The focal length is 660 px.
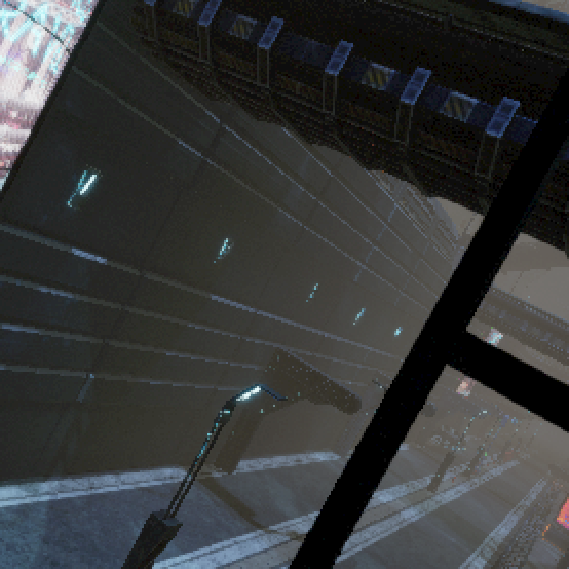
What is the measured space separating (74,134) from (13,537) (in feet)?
27.7

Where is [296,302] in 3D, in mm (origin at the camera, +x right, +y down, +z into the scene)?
(475, 706, 23830)

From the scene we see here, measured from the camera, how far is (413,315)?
35196mm

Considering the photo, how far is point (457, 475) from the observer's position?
46.7 m

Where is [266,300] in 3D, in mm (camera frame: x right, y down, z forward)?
(-590, 581, 21939)

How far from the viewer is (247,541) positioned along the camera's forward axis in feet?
63.5

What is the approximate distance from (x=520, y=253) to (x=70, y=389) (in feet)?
176

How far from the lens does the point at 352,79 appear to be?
9857 millimetres

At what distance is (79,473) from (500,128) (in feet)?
48.0

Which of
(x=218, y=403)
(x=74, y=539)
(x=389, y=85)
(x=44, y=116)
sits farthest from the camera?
(x=218, y=403)

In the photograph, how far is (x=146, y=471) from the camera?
2044cm

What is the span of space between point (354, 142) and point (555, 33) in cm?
355

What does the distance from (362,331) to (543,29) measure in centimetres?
2293

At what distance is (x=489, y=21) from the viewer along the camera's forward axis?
9.01 meters

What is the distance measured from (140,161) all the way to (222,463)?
13.1 metres

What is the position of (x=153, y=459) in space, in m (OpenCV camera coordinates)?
(-4.13, 5.55, 20.77)

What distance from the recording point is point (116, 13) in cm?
1215

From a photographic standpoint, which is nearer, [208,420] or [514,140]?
[514,140]

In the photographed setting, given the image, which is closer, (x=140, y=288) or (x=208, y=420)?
(x=140, y=288)

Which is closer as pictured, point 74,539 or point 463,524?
point 74,539

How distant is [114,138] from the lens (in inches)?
529

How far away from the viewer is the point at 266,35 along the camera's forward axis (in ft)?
34.5

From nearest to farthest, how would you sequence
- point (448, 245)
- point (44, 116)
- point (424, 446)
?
point (44, 116)
point (448, 245)
point (424, 446)
